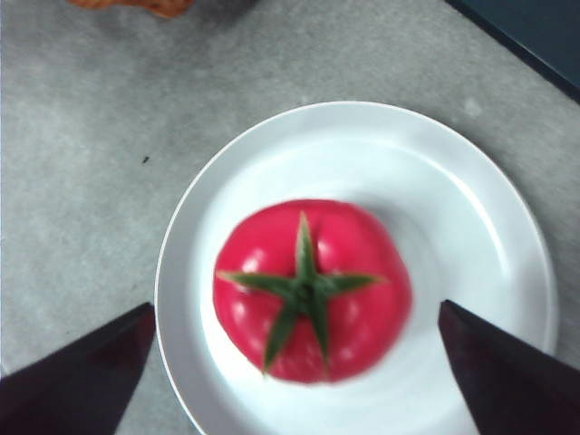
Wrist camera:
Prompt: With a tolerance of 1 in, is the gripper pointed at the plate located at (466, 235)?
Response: No

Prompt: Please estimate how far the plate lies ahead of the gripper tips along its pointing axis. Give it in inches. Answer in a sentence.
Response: Ignoring sideways offset, the plate is ahead of the fingertips along the gripper's axis by 2.9 in.

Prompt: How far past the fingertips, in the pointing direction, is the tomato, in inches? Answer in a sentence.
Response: The forward offset of the tomato from the gripper's fingertips along the approach axis is 0.9 in.

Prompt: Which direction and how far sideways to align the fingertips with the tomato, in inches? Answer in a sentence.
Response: The left/right displacement of the tomato relative to the tool tip is 0.2 in to the right.

